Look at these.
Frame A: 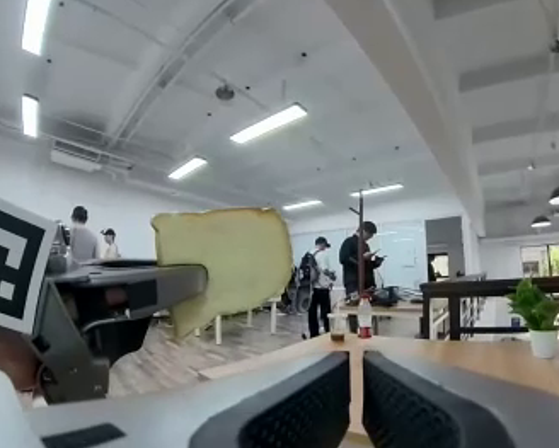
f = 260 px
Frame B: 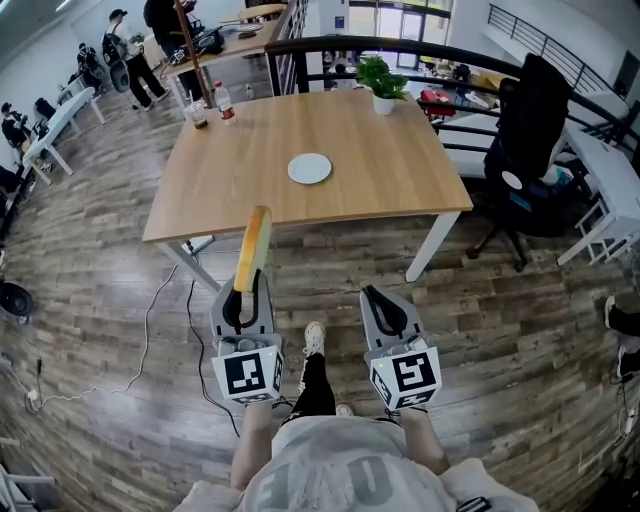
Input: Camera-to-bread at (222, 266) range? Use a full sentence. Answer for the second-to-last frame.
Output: The depth of the bread at (222, 266) is 0.23 m.
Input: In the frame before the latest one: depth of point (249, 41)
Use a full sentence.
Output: Point (249, 41) sits 2.77 m from the camera.
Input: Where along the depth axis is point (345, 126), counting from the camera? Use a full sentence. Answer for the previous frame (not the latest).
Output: In camera coordinates, point (345, 126) has a depth of 4.36 m.
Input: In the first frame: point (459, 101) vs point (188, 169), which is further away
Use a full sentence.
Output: Between point (459, 101) and point (188, 169), the object deeper in the scene is point (188, 169).
